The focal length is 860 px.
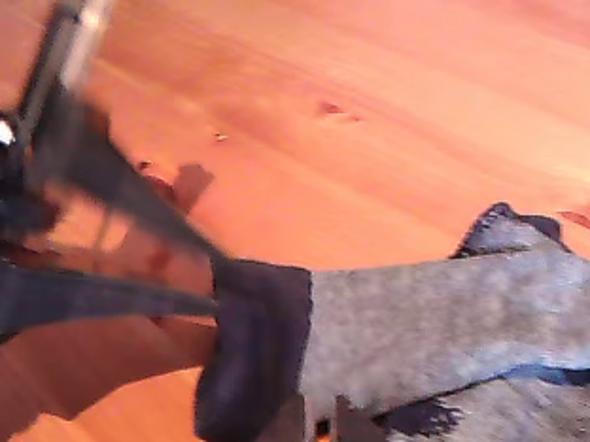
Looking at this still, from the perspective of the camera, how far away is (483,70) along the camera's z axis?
0.414m

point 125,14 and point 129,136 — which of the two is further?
point 125,14

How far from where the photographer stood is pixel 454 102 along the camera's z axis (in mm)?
402

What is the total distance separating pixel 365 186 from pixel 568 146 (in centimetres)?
8.7

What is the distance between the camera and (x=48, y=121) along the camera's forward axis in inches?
10.72

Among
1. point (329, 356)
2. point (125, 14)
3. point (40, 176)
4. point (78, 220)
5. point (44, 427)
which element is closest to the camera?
point (40, 176)

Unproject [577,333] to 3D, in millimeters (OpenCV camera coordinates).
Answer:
(91, 36, 277)

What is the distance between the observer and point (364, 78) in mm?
434

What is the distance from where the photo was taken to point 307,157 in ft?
1.313

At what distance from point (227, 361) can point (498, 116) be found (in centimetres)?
17.4

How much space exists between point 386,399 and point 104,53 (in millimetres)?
317

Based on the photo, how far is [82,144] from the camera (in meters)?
0.270

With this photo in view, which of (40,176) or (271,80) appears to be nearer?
(40,176)

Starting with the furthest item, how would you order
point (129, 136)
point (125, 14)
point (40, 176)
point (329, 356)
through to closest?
point (125, 14), point (129, 136), point (329, 356), point (40, 176)

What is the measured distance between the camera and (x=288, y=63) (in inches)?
18.07

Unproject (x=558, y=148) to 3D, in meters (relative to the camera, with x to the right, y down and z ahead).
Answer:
(0.112, -0.031, 0.364)

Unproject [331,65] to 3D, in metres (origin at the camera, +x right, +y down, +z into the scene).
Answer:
(0.019, -0.081, 0.449)

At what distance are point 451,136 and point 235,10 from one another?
187 millimetres

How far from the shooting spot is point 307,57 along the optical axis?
45.9cm

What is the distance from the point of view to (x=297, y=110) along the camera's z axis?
1.405ft

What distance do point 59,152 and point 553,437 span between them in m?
0.176

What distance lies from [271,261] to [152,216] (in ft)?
0.274

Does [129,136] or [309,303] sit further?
[129,136]
